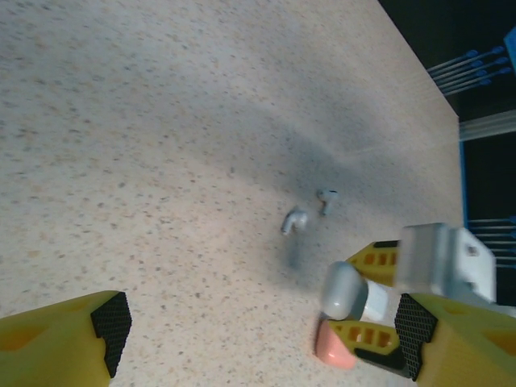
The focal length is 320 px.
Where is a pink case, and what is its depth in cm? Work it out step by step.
Position in the image: (332, 347)
Edges: (317, 331), (344, 369)
Size in the image = √((344 − 317)² + (369 − 331)²) = 47 px
Physical size ≈ 4.8 cm
Depth = focal length × physical size / size in the image = 320 × 4.8 / 47 = 32.7 cm
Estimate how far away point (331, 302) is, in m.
0.24
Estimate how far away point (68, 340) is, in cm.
6.6
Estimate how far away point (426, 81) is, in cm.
68.2
